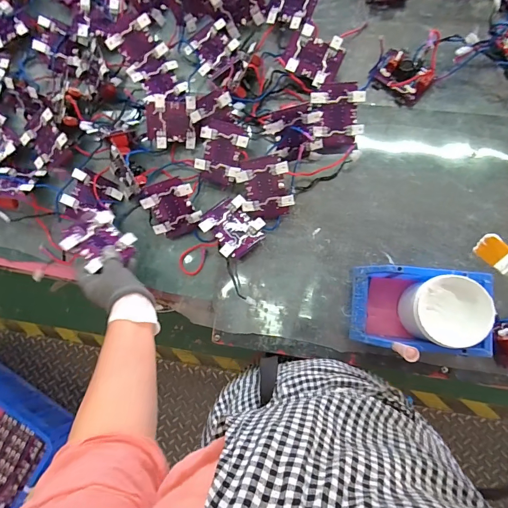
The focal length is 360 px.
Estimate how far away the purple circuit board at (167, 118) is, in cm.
62.7
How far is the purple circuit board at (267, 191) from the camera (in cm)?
58.6
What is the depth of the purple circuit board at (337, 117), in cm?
59.7
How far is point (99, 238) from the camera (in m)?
0.568
